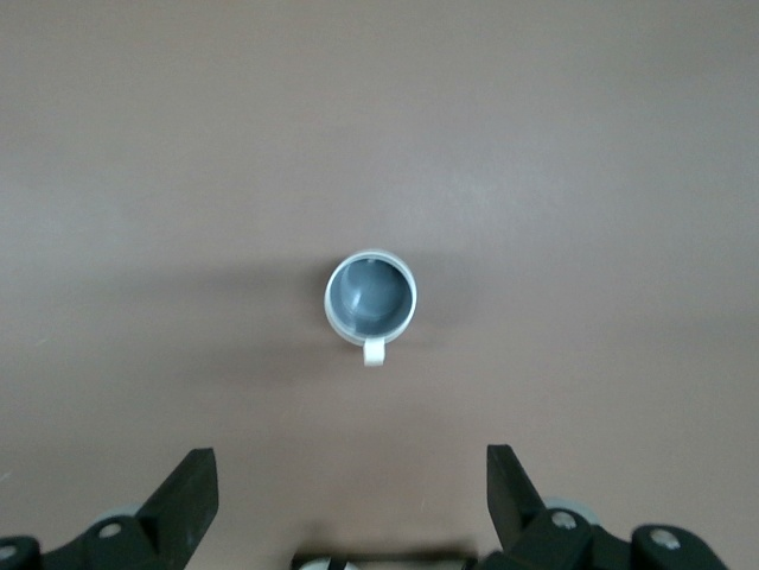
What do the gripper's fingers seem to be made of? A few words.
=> Black plastic or metal
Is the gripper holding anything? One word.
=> No
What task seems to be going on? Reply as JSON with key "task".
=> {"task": "reaching for a mug"}
Are my finger tips less than 510mm off from the cup at (371, 296)?
=> yes
